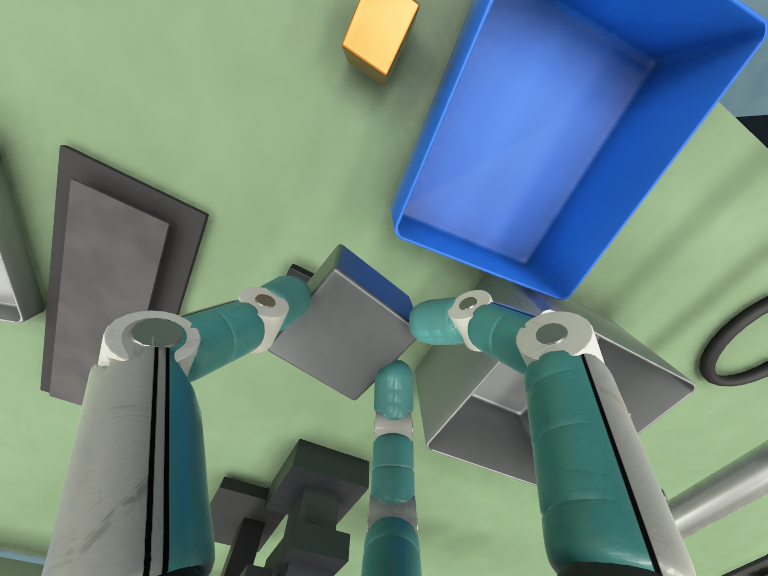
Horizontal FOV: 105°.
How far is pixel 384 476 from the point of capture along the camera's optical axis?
0.378 ft

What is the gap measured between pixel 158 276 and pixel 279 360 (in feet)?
0.58

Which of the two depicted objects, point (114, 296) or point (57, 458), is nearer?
point (114, 296)

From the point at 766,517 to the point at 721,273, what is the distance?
2.275 feet

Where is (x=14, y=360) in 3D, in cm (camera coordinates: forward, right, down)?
(40.5, -50.6, 9.9)

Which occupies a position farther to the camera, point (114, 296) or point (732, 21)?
point (114, 296)

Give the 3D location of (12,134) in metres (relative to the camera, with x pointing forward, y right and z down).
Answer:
(0.286, -0.360, -0.149)

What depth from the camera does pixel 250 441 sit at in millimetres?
488

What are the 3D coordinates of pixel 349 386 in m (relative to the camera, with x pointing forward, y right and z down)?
(0.139, -0.016, 0.046)

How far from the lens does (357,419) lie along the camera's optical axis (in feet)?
1.54

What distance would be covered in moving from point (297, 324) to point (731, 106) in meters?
1.58

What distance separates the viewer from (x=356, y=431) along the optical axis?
1.585ft

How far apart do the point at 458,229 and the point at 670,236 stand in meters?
0.25

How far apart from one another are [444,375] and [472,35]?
30.7 cm

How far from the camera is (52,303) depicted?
0.36m

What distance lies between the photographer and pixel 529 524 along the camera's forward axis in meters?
0.62

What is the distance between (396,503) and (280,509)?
20.40 inches

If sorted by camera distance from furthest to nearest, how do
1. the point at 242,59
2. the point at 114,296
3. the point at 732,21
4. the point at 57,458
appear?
the point at 57,458, the point at 114,296, the point at 242,59, the point at 732,21

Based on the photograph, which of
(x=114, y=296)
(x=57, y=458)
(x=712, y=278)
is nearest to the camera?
(x=114, y=296)

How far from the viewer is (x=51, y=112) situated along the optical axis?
0.28m

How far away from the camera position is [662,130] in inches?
9.47

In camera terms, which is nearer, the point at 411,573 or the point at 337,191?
the point at 411,573

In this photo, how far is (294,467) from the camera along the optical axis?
1.475 feet
